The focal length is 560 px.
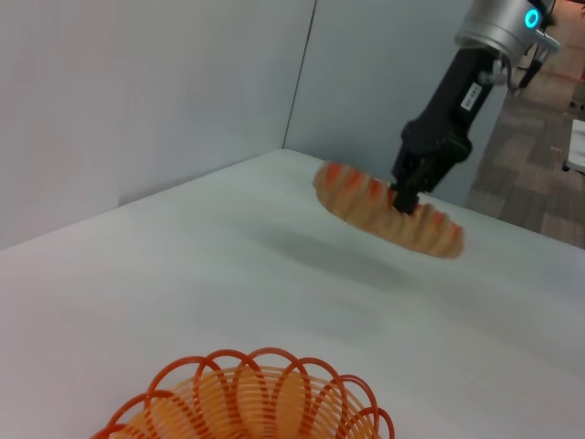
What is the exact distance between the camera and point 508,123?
4.771 meters

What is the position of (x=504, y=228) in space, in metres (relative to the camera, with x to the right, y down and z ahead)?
(0.296, 0.008, 0.763)

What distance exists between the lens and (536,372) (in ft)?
1.503

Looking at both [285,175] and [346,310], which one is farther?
[285,175]

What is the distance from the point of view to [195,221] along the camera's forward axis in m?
0.583

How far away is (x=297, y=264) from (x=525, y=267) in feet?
0.948

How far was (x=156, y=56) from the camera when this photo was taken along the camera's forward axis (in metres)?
0.540

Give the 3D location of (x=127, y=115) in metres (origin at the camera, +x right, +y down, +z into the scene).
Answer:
(-0.152, -0.102, 0.535)

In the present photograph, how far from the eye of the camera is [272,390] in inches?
12.88

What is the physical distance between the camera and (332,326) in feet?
1.501

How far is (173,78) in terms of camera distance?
0.575 metres

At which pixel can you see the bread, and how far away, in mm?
(388, 208), 487 mm

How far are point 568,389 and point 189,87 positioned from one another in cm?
46.1

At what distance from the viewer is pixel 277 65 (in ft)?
2.527

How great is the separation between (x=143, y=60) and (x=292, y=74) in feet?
1.096

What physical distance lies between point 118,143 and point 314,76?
395mm

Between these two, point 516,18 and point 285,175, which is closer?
point 516,18

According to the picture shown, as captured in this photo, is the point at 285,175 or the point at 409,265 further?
the point at 285,175
